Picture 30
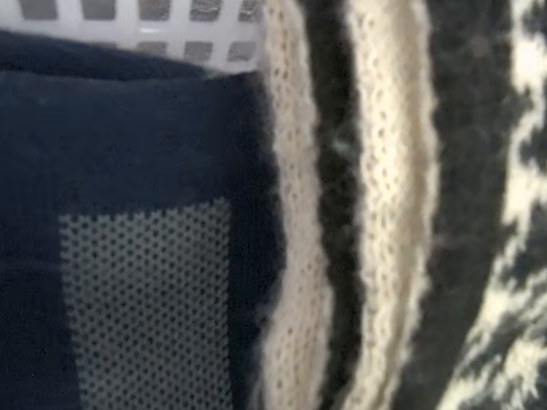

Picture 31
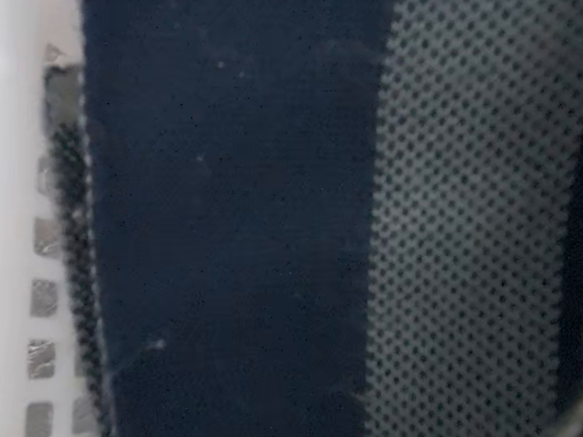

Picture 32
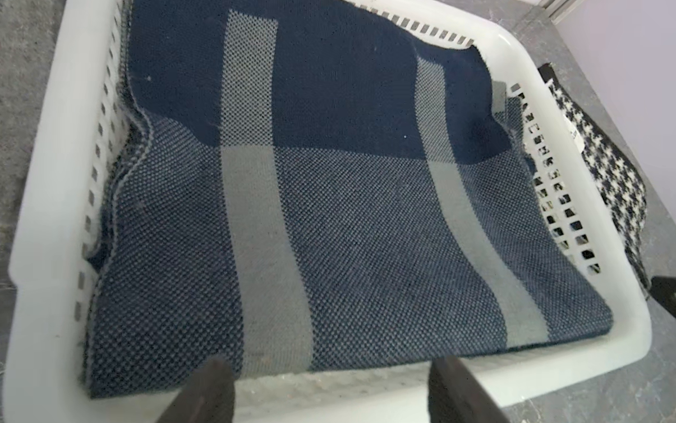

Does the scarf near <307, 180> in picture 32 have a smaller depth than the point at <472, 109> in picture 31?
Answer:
No.
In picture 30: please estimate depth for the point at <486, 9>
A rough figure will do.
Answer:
~7 centimetres.
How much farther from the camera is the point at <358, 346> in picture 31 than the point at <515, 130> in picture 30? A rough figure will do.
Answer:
5 centimetres.
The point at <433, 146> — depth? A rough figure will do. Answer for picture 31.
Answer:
~13 centimetres.
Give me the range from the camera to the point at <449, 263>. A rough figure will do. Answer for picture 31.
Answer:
~13 centimetres.
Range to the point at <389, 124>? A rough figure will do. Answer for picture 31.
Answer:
~13 centimetres.
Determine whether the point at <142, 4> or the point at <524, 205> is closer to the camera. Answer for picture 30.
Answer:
The point at <524, 205>.
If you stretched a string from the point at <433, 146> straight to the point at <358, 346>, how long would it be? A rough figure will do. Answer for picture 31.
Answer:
~4 centimetres.
